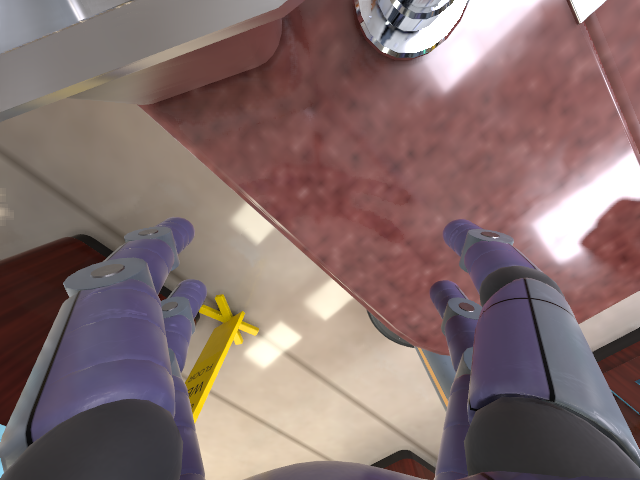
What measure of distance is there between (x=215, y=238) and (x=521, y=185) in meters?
1.143

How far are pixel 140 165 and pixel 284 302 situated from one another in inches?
36.07

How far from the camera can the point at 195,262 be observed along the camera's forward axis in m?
1.162

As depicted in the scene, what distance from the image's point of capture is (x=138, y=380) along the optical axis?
0.043 meters

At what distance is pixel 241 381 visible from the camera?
149.0 centimetres

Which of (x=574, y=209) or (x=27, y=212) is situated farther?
(x=27, y=212)

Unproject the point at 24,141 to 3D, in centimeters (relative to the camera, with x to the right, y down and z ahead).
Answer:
(-121.1, -40.4, 94.4)

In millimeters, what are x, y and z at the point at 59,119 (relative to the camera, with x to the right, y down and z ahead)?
(-1035, -479, 916)

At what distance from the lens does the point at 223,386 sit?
1.506 metres

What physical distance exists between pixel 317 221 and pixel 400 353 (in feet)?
4.893

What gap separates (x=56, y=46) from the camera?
0.071m

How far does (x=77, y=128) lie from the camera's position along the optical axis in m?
0.928

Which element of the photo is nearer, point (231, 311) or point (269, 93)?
point (269, 93)

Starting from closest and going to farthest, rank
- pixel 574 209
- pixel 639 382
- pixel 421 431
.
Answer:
pixel 574 209 → pixel 639 382 → pixel 421 431

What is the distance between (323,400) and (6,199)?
198.8cm

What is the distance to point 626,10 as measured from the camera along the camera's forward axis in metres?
0.147

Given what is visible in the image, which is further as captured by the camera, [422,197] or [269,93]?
[422,197]

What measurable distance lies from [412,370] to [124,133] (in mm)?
1949

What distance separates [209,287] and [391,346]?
3.613 feet

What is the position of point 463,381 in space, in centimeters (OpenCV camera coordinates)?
(5.7, 5.6, 9.2)

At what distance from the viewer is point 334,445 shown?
1.767 m

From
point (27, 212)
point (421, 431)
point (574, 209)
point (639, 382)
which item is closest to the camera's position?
point (574, 209)

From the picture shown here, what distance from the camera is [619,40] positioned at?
153 millimetres
